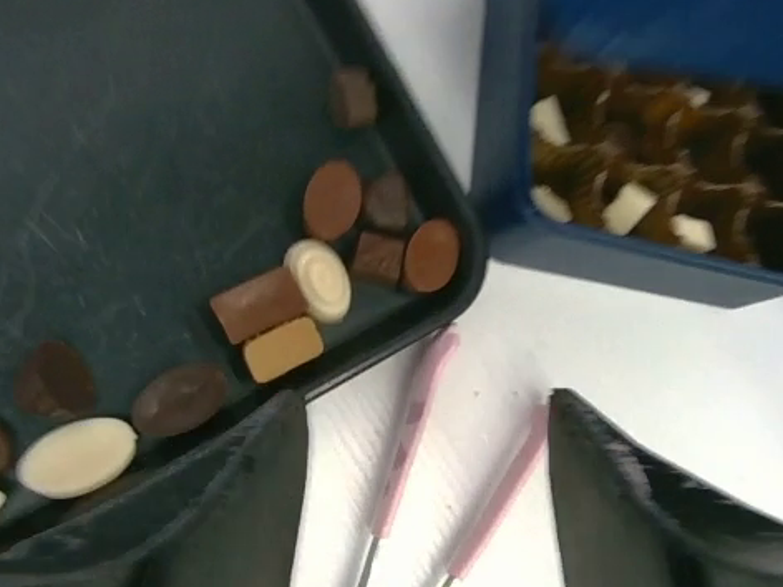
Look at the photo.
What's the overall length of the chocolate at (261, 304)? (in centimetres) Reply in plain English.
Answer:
It's about 3.5 cm long.
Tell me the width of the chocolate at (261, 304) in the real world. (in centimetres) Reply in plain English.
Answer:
My estimate is 2.2 cm.
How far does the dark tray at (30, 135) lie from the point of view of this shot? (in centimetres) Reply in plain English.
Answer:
I'd estimate 29.5 cm.
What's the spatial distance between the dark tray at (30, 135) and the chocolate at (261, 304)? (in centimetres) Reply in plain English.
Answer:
About 11.8 cm, straight-line.
